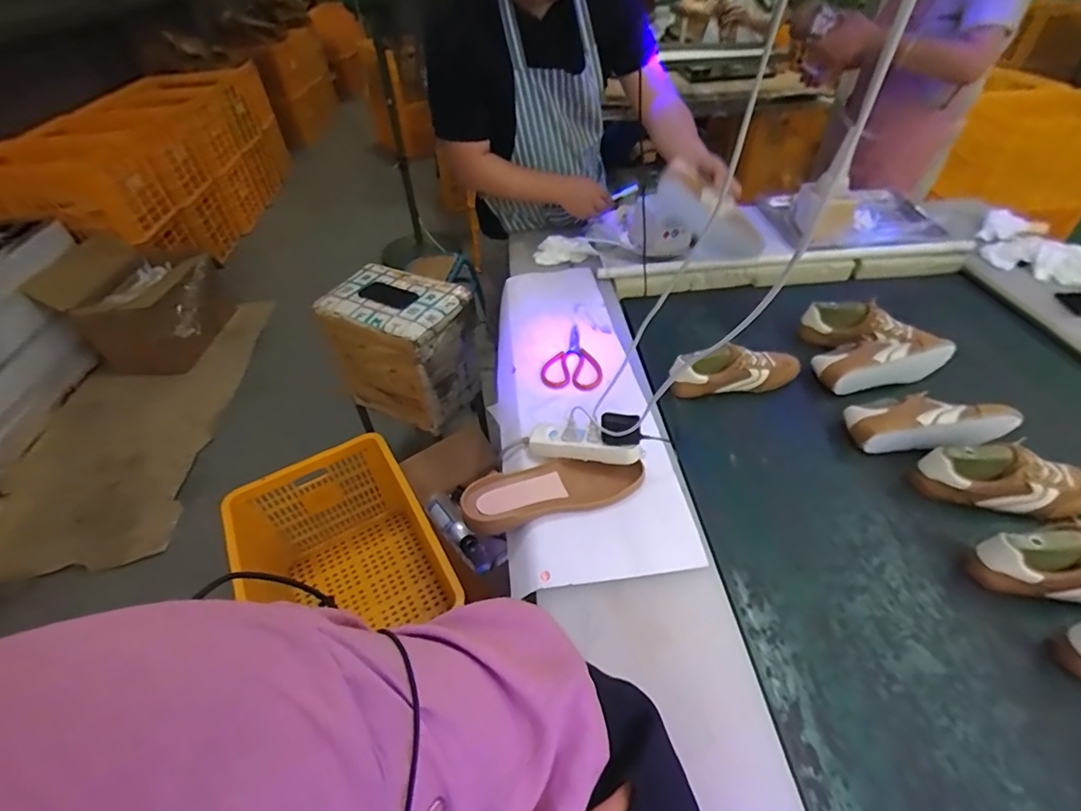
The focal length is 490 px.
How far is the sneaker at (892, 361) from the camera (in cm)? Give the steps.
Opposite edges: (815, 374), (956, 347)
Real span parallel to the image plane: about 27.4 cm
Span in pixels = sqrt((956 - 815)^2 + (374 - 347)^2) = 144 px
Distance = focal length * real span / span in pixels = 490 * 27.4 / 144 = 93.2 cm
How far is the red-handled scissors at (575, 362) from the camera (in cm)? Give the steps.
Opposite edges: (576, 324), (576, 388)
Real span parallel to the image plane: about 12.5 cm
Span in pixels = 388 - 324 = 64 px
Distance = focal length * real span / span in pixels = 490 * 12.5 / 64 = 95.7 cm
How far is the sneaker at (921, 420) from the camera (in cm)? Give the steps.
Opposite edges: (846, 428), (1019, 411)
Real span parallel to the image plane: about 28.9 cm
Span in pixels = sqrt((1019 - 846)^2 + (428 - 411)^2) = 174 px
Distance = focal length * real span / span in pixels = 490 * 28.9 / 174 = 81.4 cm
